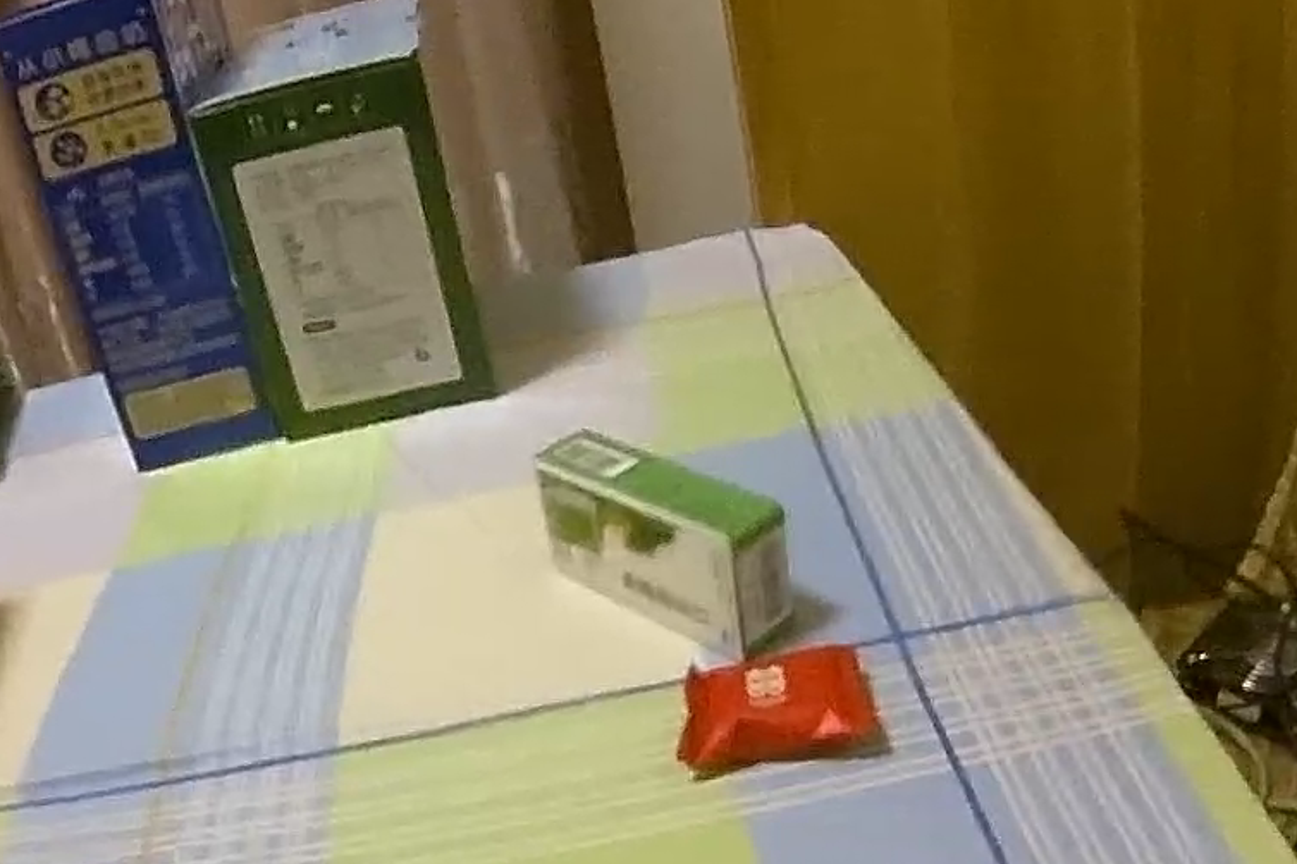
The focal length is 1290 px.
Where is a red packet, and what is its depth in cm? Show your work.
Position in the image: (804, 699)
Opposite edges: (685, 725), (872, 691)
Apparent span = √((872 - 685)² + (725 - 691)²) = 190 px
Actual span ≈ 6.9 cm
Depth = focal length × actual span / apparent span = 1290 × 6.9 / 190 = 46.8 cm
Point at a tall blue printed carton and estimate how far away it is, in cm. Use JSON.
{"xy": [107, 62], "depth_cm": 60.9}
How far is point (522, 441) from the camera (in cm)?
68.1
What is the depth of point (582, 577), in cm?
56.1
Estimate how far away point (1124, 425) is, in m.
0.986
